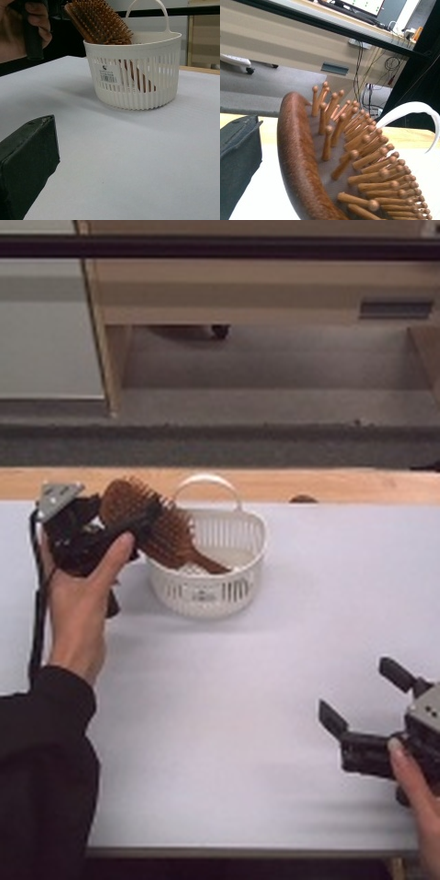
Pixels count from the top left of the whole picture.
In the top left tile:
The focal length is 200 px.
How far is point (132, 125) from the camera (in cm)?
27.9
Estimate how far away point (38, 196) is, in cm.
18.2
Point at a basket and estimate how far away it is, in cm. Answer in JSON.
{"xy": [139, 78], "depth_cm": 28.4}
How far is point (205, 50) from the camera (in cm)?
140.3
